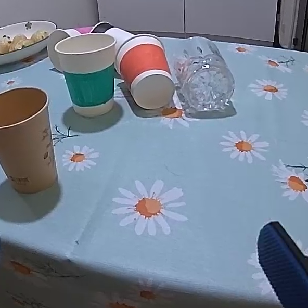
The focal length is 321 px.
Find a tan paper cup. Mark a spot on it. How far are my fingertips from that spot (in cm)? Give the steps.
Where the fingertips would meet: at (129, 227), depth ~ 12.9 cm
Tan paper cup: at (22, 145), depth ~ 26.7 cm
Ahead = object depth - fingertip depth = 26.7 - 12.9 = 13.8 cm
Right of the fingertips ~ -9.2 cm
Down from the fingertips ~ -3.1 cm
Total distance = sqrt(ahead**2 + right**2 + down**2) = sqrt(13.8**2 + (-9.2)**2 + (-3.1)**2) = 16.9 cm
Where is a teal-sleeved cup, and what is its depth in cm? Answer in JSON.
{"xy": [86, 77], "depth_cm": 37.4}
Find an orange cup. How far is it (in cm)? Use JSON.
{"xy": [145, 75], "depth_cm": 38.3}
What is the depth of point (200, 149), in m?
0.343
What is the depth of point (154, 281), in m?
0.227
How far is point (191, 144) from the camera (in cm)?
35.2
